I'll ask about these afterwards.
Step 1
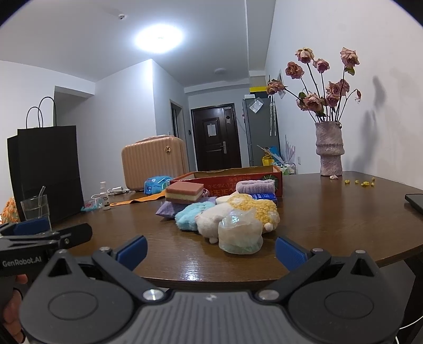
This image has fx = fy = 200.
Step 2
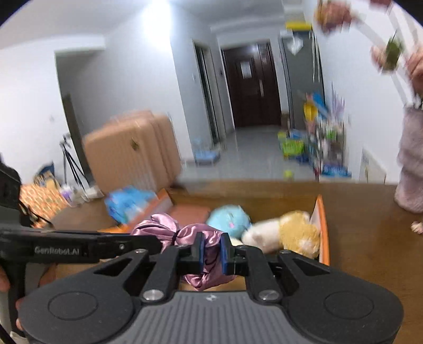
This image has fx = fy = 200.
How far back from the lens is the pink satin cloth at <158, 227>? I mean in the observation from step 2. 0.16 meters.
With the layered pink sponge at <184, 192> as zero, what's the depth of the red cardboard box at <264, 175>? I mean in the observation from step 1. 0.10 meters.
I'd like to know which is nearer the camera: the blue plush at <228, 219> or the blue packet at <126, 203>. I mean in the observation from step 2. The blue plush.
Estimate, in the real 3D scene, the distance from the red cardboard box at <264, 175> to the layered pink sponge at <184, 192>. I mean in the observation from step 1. 0.23 meters.
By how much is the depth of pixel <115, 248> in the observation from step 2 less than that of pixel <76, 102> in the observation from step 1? 2.98 meters.
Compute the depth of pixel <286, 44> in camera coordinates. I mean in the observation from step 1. 1.57 meters.
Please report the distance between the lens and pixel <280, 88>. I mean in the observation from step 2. 3.80 meters.
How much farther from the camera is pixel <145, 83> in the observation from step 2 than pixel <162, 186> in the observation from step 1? 1.78 meters.
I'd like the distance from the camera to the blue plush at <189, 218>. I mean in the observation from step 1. 0.36 meters.
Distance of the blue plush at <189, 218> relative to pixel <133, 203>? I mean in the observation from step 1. 0.40 meters.
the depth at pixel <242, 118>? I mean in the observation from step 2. 4.46 meters.
